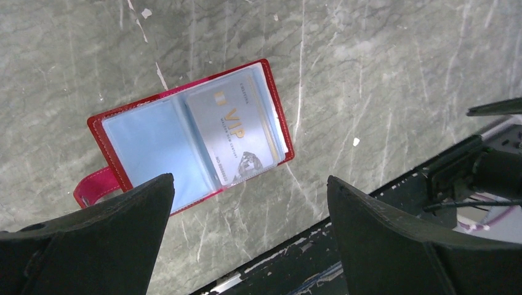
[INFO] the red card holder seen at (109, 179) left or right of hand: left
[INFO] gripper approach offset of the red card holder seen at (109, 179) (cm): 3.6
